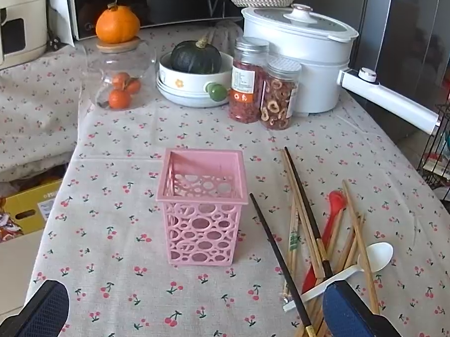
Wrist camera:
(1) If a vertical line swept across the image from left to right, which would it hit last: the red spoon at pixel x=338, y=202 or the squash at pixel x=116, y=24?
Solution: The red spoon.
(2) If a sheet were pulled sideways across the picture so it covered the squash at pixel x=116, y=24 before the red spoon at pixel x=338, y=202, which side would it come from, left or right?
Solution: Left.
